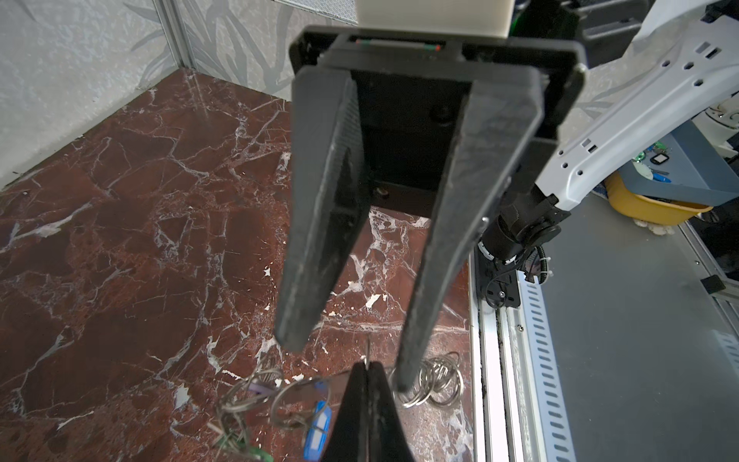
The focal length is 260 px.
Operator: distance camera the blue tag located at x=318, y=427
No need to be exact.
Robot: 11in
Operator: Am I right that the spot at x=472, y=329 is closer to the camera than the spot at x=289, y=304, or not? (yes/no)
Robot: no
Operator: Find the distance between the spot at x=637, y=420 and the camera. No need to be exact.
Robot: 14in
